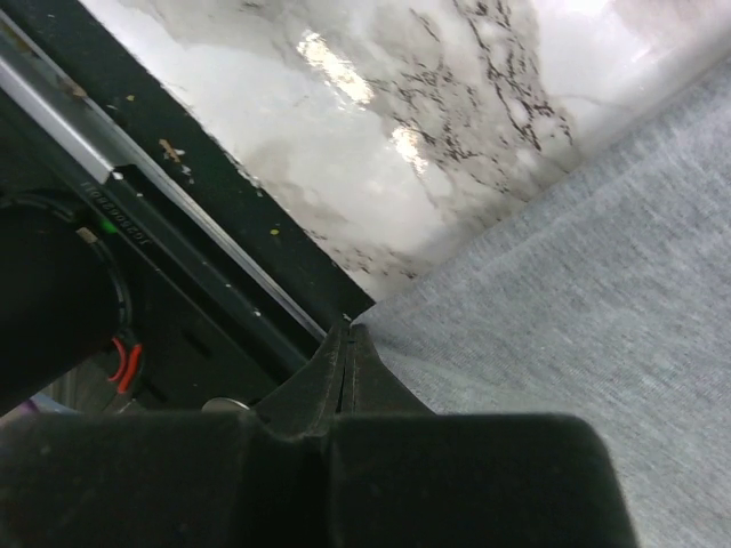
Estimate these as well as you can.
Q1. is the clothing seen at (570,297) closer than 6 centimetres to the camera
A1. no

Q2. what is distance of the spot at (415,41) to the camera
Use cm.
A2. Approximately 11.8 centimetres.

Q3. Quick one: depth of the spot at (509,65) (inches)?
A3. 4.5 inches from the camera.

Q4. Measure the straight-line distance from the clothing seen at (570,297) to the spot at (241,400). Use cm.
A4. Around 13.2 centimetres, point to point.

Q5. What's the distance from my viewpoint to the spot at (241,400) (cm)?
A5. Depth: 18.5 centimetres.

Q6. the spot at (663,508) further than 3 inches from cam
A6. yes

